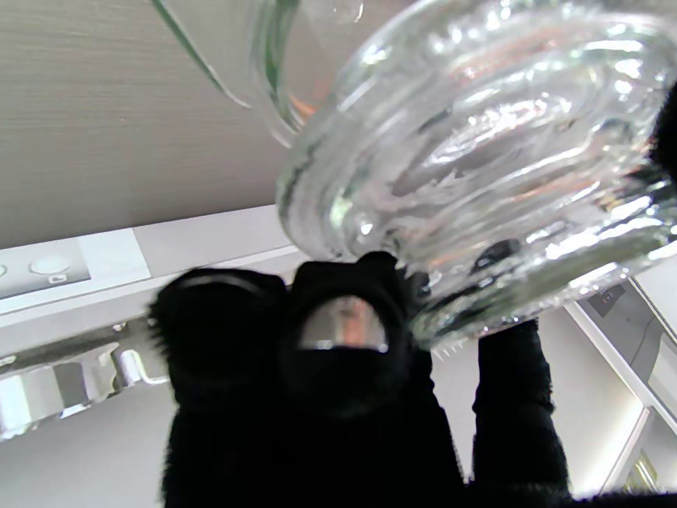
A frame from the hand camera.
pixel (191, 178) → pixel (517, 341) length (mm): 311
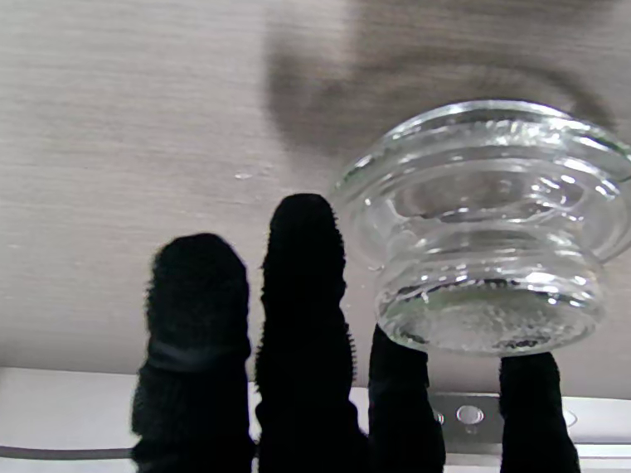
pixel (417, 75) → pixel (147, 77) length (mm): 65
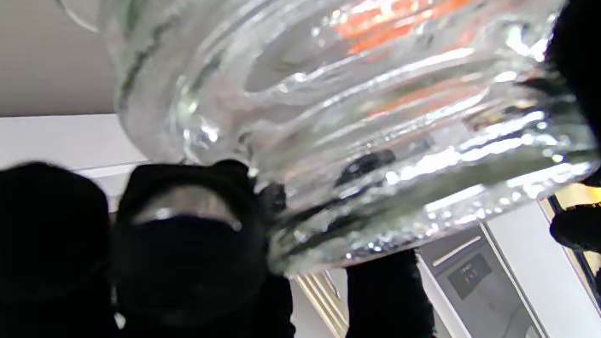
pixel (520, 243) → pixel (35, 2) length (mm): 1096
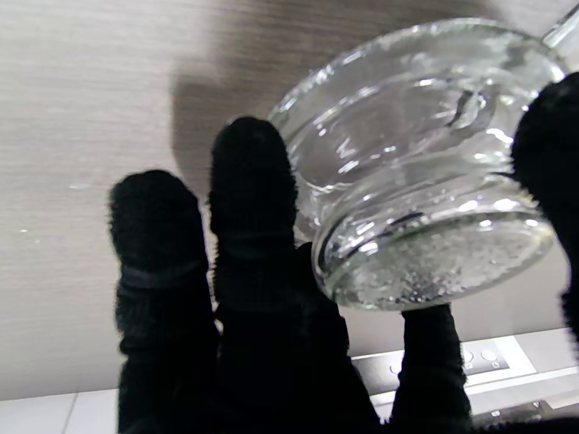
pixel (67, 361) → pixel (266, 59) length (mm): 306
